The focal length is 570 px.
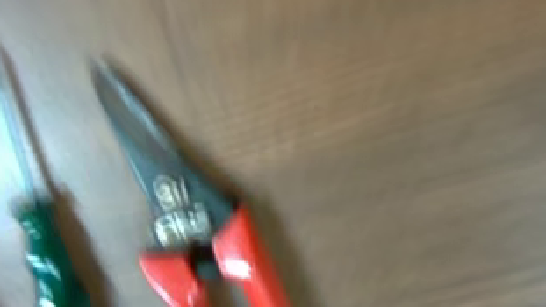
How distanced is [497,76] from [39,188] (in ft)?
0.636

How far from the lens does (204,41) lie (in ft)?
0.745

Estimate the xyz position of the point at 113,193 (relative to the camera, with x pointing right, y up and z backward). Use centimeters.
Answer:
(-6.6, -1.7, -24.4)

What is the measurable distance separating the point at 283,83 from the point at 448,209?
3.26 inches

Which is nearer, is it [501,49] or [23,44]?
[501,49]

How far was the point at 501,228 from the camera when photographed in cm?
22.3

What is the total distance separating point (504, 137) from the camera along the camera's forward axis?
21.6cm

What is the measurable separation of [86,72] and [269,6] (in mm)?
80

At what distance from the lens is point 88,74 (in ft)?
0.775

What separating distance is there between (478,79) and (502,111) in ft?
0.051

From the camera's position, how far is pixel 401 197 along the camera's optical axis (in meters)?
0.227

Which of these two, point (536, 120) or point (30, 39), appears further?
point (30, 39)

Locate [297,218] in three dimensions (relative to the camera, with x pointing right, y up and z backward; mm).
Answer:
(11, -26, -235)

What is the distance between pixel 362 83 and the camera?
0.724ft

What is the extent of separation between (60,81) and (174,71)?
0.159 ft

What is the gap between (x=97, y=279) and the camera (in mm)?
253

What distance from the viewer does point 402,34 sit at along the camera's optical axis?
8.46 inches

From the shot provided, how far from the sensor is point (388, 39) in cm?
21.6

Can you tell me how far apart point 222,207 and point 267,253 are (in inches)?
1.05

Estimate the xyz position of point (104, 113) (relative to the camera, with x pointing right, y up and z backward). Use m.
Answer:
(-0.069, 0.017, -0.238)
